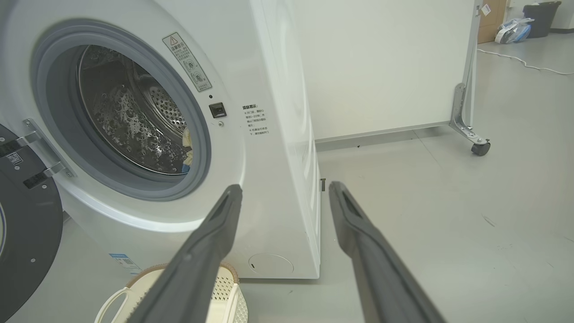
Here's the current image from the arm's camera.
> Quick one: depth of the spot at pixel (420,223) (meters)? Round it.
0.64
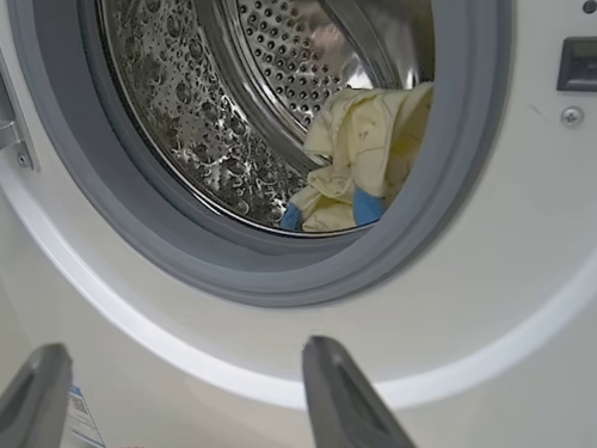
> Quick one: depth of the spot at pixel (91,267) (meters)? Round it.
0.50
